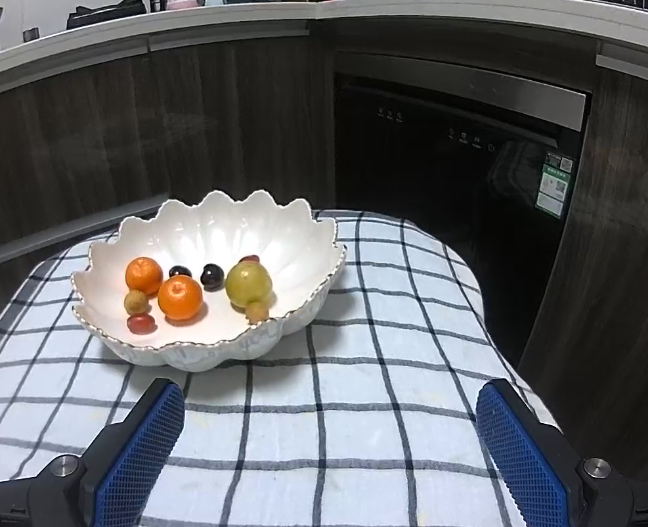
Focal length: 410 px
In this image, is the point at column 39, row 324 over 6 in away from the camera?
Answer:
Yes.
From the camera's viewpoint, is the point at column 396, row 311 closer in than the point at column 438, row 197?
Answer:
Yes.
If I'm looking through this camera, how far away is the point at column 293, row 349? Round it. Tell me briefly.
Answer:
15 in from the camera.
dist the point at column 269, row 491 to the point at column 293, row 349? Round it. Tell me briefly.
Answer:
~6 in
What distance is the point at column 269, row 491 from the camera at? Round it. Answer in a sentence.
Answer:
The camera is 10 in from the point at column 269, row 491.
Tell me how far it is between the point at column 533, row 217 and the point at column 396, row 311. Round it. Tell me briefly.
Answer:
Approximately 11 in.
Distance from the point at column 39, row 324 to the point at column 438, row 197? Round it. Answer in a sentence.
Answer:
That's roughly 26 in.
